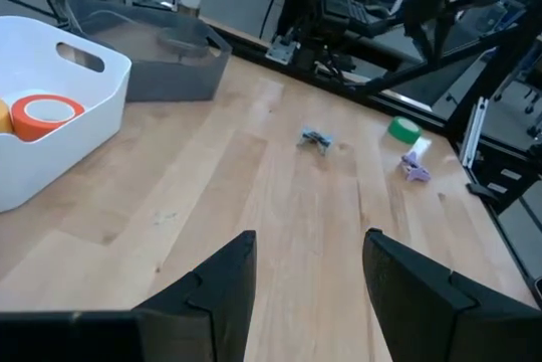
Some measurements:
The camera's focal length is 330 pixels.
**Ignoring left-right and up-down, how far ahead of the fingers along the approach axis is the white bin seen at (10, 65)? (in cm) Reply in plain English.**
Something like 27.2 cm.

**Ignoring left-right and up-down, how far ahead of the fingers along the approach axis is the orange tape roll seen at (41, 111)? (in cm) Reply in plain English.**
Something like 22.4 cm.

**The white bin seen at (10, 65): left or right of the hand? Reply in plain English.**
Hmm, left.

**Which way to the orange tape roll seen at (41, 111) from the tool tip, left or right? Reply in plain English.**
I'm going with left.

